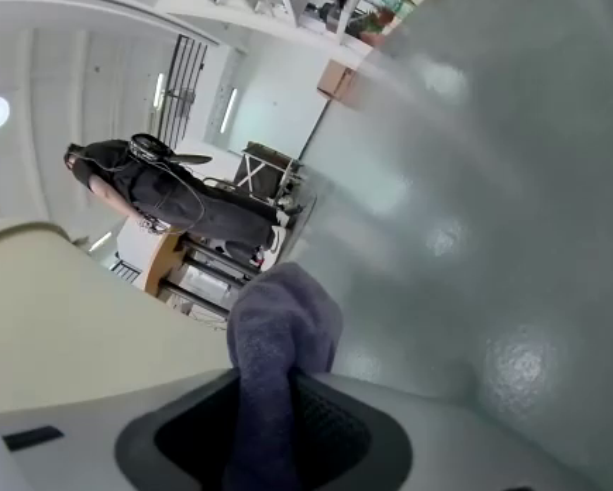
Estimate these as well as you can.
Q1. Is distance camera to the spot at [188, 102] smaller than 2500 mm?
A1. no

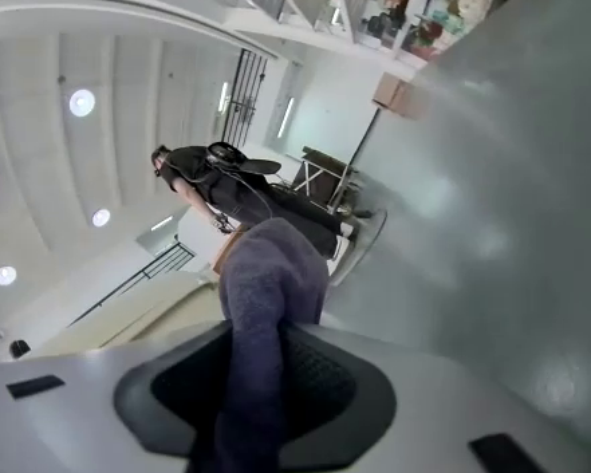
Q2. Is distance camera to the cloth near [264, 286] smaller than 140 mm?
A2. yes

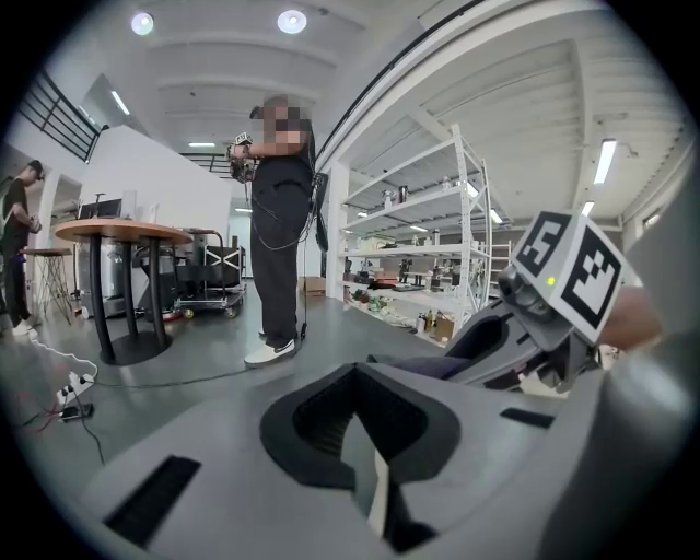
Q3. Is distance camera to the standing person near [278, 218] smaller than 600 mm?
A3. no

